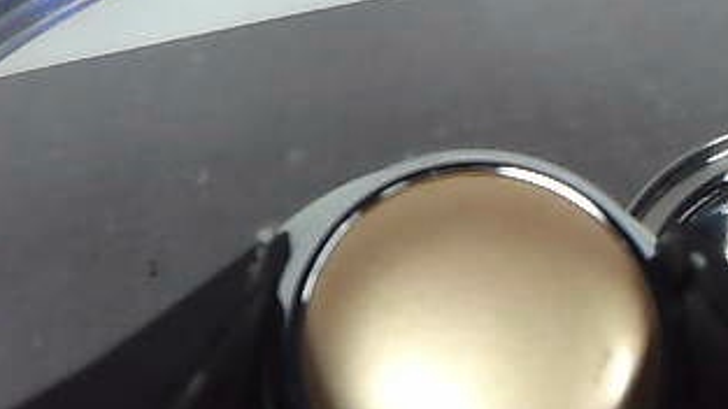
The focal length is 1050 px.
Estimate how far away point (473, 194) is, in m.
0.11
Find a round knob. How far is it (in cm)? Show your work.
Position in the image: (482, 333)
Edge pixels: (298, 349), (659, 349)
Apparent size = 659 - 298 = 361 px
Actual size ≈ 3.6 cm
Depth = focal length · actual size / apparent size = 1050 · 3.6 / 361 = 10.5 cm
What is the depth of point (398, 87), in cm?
78.5
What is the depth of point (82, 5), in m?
0.18
